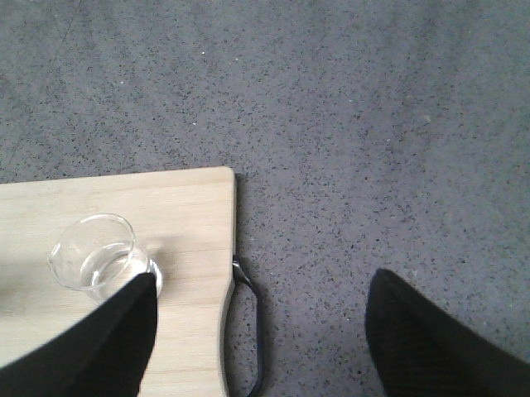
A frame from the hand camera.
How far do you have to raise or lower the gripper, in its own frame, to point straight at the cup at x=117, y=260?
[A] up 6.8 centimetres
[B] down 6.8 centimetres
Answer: [B]
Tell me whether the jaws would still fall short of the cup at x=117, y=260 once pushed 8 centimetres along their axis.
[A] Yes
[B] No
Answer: [A]
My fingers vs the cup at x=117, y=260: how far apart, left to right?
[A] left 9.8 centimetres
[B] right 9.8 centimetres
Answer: [A]
